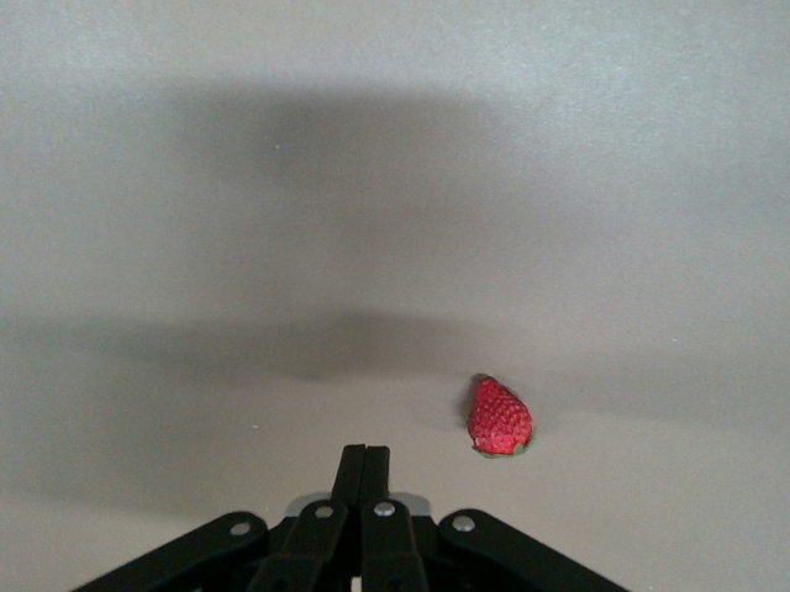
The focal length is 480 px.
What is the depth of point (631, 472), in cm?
24.6
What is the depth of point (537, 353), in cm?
22.7
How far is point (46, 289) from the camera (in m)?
0.242
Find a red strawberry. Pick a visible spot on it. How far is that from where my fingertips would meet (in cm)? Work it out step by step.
Where the fingertips would meet: pixel (366, 471), depth ~ 16.4 cm
Red strawberry: pixel (500, 419), depth ~ 21.8 cm
Forward = object depth - fingertip depth = 21.8 - 16.4 = 5.4 cm
Right of the fingertips ~ 5.8 cm
Down from the fingertips ~ -0.4 cm
Distance = sqrt(forward**2 + right**2 + down**2) = sqrt(5.4**2 + 5.8**2 + (-0.4)**2) = 7.9 cm
